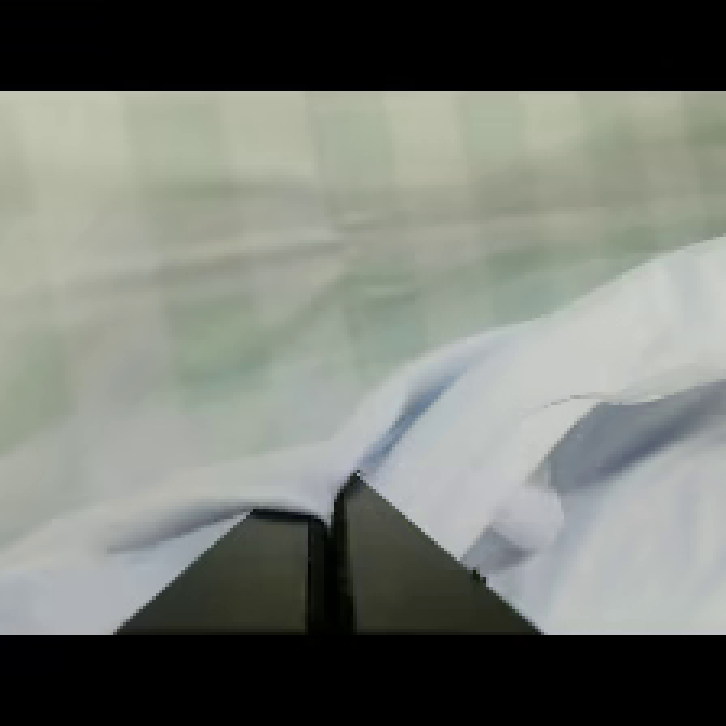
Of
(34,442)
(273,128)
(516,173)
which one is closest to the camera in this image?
(34,442)

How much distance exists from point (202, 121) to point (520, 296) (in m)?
0.175

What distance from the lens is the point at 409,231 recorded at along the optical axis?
36.2 centimetres

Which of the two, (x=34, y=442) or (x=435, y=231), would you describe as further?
(x=435, y=231)

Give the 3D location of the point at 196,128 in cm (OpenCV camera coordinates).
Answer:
(-5.8, -10.2, 31.9)

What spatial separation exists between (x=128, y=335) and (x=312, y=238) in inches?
3.60

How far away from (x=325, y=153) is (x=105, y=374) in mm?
137

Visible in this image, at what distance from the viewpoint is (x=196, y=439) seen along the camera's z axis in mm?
310

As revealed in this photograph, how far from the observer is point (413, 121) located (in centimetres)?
36.7

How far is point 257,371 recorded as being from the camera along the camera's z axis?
0.324m

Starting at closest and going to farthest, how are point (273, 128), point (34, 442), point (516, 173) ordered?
point (34, 442) → point (273, 128) → point (516, 173)

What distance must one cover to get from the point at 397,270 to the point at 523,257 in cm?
7.5

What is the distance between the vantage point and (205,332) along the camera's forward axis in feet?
1.035

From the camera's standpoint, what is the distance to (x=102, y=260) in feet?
0.981

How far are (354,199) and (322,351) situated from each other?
0.235ft

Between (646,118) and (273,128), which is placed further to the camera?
(646,118)

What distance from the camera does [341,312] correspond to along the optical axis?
0.343 m

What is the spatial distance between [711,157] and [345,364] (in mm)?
277

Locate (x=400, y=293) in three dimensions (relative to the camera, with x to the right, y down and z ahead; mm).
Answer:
(29, -38, 358)

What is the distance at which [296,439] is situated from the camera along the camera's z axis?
32.9 centimetres

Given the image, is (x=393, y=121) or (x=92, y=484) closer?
(x=92, y=484)

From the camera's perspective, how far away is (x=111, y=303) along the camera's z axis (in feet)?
0.982

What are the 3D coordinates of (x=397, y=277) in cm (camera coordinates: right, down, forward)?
(2.7, -4.5, 35.7)
